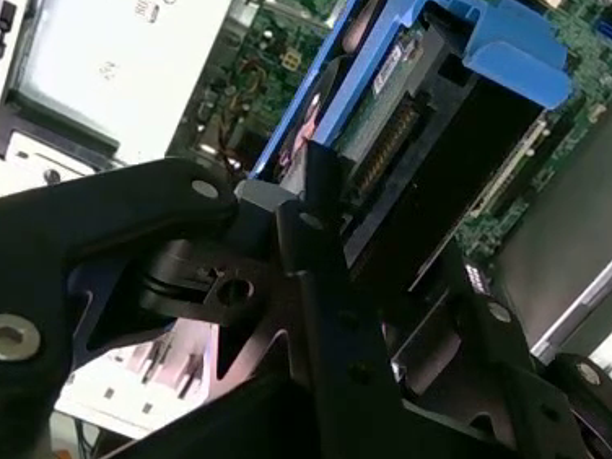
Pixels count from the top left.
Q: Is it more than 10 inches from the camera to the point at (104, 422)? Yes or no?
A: Yes
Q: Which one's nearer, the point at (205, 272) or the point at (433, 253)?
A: The point at (205, 272)
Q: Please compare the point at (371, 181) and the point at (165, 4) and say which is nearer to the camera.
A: The point at (371, 181)
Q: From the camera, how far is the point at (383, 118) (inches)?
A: 5.1 inches
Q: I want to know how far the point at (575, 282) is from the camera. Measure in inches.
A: 14.3 inches
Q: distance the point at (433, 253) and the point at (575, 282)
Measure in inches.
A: 10.5 inches
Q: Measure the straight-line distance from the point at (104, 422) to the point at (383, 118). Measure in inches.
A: 23.8 inches
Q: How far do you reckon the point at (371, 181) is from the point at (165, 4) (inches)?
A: 8.0 inches
